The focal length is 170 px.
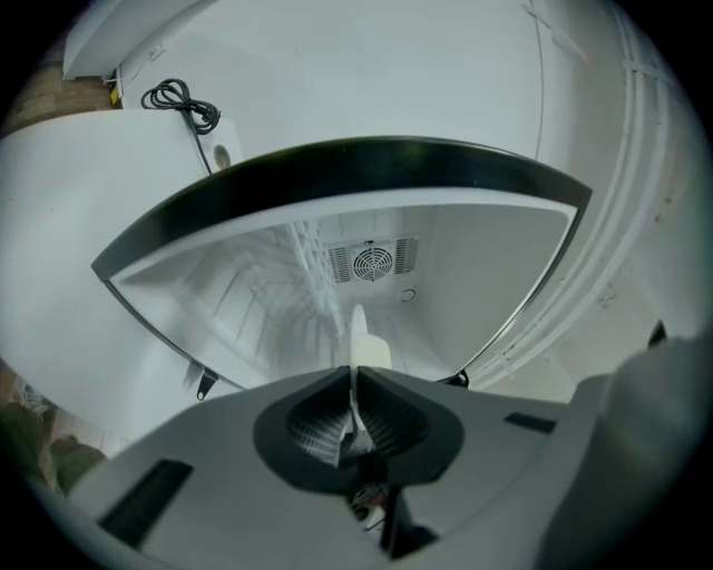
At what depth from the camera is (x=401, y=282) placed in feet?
1.30

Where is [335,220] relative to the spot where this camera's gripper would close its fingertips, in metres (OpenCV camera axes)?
(-0.043, -0.162, 0.168)

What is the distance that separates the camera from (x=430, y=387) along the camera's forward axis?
0.07m

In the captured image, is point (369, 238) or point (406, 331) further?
point (406, 331)

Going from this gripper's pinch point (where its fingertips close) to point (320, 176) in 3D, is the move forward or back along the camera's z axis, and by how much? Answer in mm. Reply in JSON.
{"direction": "back", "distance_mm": 50}

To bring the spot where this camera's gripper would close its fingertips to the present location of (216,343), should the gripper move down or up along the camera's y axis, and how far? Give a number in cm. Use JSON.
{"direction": "down", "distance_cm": 3.2}

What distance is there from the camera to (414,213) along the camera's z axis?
0.926 feet

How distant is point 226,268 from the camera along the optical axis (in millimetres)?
238

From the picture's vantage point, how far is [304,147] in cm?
5.5

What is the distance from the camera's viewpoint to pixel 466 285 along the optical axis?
0.25 meters

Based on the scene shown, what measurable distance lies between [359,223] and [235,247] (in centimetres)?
22.7

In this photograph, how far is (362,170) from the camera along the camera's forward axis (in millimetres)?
60

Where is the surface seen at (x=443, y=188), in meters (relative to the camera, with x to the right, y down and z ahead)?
(0.041, -0.044, 0.067)

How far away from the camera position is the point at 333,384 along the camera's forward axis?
0.284 ft

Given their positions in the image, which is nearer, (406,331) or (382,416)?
(382,416)

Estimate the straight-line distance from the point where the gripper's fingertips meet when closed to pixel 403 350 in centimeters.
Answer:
30.6

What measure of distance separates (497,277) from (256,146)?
0.62 meters

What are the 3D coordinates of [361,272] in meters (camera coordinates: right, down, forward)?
(0.011, -0.025, 0.352)

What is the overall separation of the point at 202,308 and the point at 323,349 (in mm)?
281

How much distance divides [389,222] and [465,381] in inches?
15.05

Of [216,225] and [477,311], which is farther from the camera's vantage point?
[477,311]

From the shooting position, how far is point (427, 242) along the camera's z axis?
32.7 cm

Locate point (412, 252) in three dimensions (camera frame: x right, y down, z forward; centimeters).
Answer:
(11.9, -6.7, 34.1)

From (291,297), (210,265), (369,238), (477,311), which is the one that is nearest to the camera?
(210,265)

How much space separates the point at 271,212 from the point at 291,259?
269 millimetres

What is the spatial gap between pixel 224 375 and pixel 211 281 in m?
0.14

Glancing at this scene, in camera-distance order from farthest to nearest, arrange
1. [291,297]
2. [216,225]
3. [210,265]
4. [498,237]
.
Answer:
[291,297] > [210,265] > [498,237] > [216,225]
